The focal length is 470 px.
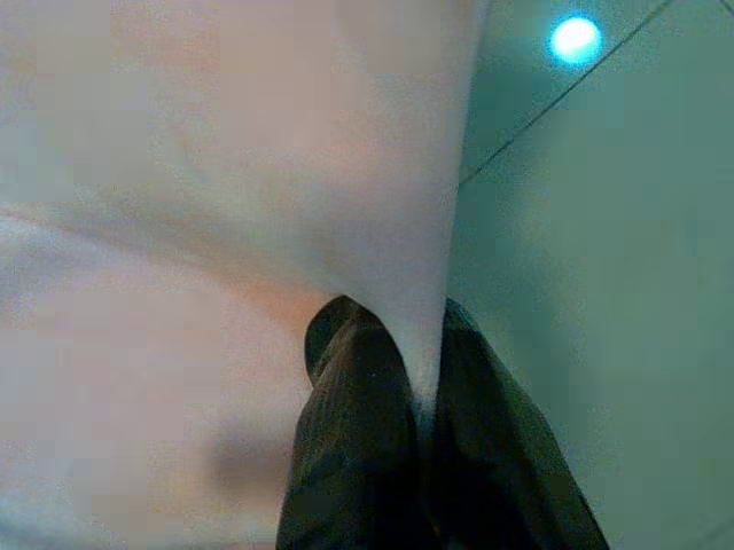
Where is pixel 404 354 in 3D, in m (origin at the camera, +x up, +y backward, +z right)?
(-0.012, -0.069, 0.006)

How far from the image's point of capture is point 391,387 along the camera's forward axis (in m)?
0.063

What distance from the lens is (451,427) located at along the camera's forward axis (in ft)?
0.200

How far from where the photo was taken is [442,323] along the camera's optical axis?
69 mm

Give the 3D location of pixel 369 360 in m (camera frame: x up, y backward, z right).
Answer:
(-0.013, -0.066, 0.000)

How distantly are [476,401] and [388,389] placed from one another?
0.039ft

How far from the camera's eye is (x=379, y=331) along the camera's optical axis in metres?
0.070

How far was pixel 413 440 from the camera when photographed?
0.197ft

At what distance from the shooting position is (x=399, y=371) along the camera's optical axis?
66 millimetres

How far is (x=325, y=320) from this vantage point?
7.0 centimetres

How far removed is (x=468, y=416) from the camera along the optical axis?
2.39 inches

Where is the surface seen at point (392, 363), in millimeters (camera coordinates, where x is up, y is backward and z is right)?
(-13, -66, 4)

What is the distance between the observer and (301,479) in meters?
0.062

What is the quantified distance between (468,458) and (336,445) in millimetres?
17
